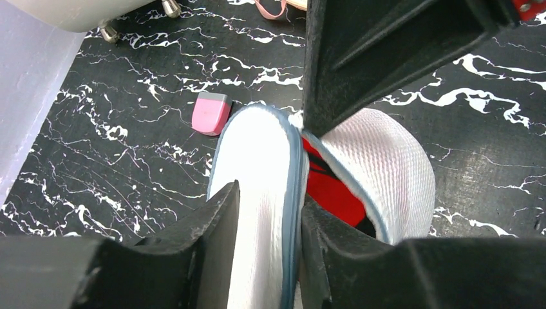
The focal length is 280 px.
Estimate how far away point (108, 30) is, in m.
0.454
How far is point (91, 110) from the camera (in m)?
0.455
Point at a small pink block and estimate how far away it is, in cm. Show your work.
Location: (211, 111)
Opposite edges: (206, 134), (216, 94)
Span in the image = sqrt((216 - 206)^2 + (134 - 94)^2) = 41 px
True span ≈ 5.2 cm
Distance from the camera = focal length * true span / span in the image = 280 * 5.2 / 41 = 35.5 cm
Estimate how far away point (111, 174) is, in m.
0.408
